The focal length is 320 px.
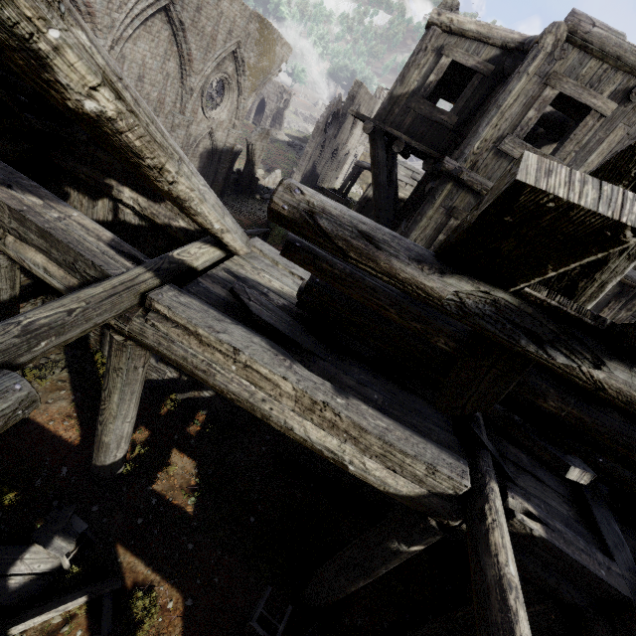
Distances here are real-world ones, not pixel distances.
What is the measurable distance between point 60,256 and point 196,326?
1.91 meters

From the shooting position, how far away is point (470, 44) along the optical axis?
779cm

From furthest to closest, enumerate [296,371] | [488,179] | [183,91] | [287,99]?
[287,99]
[183,91]
[488,179]
[296,371]

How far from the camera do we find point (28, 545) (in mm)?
5344

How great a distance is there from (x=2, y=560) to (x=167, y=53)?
15.8 m

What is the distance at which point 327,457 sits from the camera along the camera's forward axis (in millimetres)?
3975

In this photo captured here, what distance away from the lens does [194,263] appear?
4.64 m

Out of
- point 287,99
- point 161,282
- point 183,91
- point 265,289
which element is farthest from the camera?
point 287,99

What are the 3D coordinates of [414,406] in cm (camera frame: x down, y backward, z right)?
(125, -448, 137)

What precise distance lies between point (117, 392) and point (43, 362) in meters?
5.19

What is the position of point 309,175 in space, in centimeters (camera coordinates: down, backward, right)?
(-1382, -3083, -82)

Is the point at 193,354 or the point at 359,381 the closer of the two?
the point at 193,354

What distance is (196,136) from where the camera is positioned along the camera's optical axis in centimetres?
1581

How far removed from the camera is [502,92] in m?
6.27

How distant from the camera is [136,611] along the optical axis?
5332 mm

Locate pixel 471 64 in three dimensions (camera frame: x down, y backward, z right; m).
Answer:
(-6.27, -7.85, 3.79)

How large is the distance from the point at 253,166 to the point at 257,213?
3.29m

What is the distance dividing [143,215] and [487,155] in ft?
23.2

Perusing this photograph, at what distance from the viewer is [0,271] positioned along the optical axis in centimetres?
449

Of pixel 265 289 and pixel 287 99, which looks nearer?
pixel 265 289

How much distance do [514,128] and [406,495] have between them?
7.07 metres

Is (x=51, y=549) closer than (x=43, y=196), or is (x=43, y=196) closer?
(x=43, y=196)

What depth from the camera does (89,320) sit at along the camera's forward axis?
3.21m
